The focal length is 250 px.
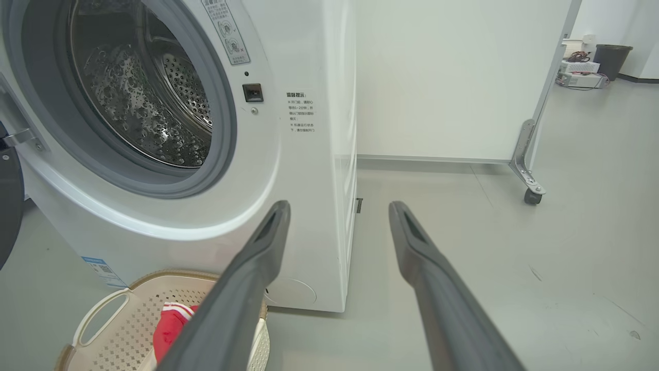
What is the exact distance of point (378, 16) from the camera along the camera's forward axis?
2.269 ft

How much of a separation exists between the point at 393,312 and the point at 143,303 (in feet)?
1.580

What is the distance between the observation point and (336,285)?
44.3cm

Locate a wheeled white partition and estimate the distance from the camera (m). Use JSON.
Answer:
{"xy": [530, 181], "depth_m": 0.795}

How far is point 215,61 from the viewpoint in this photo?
0.891 ft

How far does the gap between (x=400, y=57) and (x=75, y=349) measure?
94.1cm

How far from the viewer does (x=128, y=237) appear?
0.445m

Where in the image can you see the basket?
(103, 321)

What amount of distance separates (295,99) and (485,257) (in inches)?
24.62

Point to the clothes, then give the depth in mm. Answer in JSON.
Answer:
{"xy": [172, 325], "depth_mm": 385}

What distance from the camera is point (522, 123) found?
798 mm

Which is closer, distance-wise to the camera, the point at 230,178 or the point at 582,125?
the point at 230,178

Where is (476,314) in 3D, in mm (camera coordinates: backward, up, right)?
(-58, -30, 35)

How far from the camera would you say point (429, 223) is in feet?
2.413

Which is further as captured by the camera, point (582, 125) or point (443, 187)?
point (582, 125)

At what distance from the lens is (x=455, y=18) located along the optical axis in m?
0.663

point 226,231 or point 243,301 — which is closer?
point 243,301

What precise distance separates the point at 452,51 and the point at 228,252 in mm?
773

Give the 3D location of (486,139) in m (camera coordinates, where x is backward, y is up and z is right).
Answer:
(-0.852, 0.154, 0.542)

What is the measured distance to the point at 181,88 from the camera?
642mm
